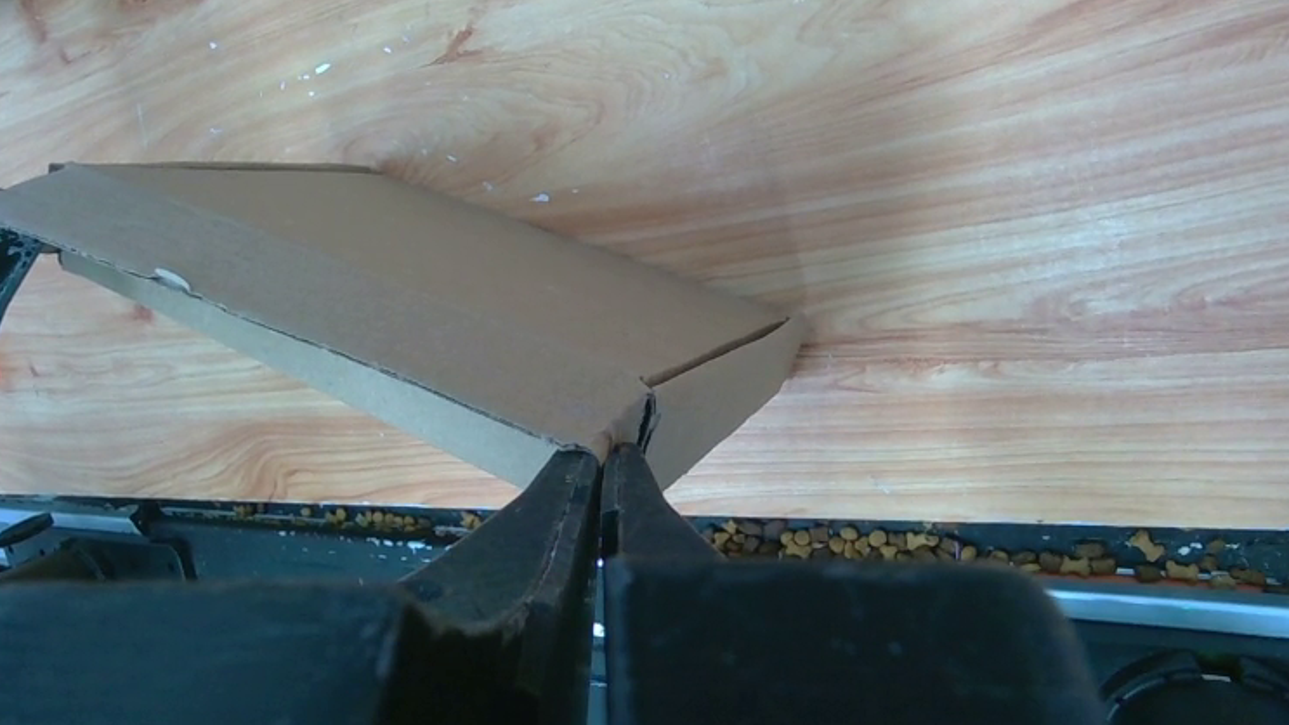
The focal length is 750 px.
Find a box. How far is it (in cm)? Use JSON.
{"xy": [519, 346], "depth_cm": 16.6}
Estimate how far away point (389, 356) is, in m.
0.16
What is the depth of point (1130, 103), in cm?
21.8
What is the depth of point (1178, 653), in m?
0.24
